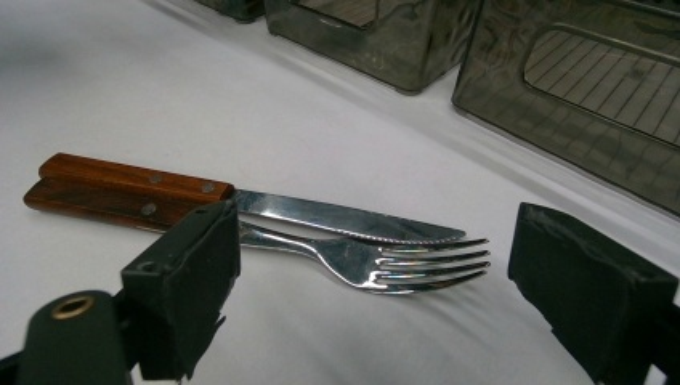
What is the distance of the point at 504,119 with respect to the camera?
0.636 feet

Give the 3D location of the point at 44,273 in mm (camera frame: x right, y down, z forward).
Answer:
(-121, 33, 141)

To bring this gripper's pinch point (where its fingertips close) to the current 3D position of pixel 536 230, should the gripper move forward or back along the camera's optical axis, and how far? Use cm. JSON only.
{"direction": "back", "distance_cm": 3.6}

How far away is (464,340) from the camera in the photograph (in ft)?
0.401

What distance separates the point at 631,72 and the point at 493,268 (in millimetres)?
100

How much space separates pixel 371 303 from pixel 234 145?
0.381 ft

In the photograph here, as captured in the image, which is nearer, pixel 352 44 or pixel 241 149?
pixel 241 149

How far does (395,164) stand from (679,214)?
131mm

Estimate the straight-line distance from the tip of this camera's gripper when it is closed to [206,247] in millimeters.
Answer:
53

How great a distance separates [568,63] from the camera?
15.8 cm

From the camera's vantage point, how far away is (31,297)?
134 millimetres

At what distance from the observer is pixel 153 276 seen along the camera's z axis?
61 mm

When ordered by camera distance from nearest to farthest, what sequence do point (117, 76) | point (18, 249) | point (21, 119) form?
point (18, 249), point (21, 119), point (117, 76)

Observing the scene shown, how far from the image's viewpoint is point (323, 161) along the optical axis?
0.606 ft

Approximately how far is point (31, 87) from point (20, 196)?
0.371 ft

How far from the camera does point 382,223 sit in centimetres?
15.2

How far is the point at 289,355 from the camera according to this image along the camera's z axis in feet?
0.392

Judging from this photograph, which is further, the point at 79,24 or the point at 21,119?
the point at 79,24

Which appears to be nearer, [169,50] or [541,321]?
[541,321]

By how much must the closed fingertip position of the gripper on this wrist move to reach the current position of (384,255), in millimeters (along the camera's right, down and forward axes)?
(9, 20, 31)

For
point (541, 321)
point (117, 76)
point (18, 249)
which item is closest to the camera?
point (541, 321)

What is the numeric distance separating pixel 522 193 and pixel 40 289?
0.213 m

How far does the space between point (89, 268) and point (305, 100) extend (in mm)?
146

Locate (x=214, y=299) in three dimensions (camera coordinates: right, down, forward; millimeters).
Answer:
(-29, 25, 80)

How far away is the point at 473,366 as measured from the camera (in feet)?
0.383

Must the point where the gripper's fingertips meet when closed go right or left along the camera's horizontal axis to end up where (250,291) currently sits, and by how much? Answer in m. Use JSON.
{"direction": "left", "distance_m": 0.043}

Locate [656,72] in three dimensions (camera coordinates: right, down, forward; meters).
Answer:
(0.126, -0.048, 0.138)
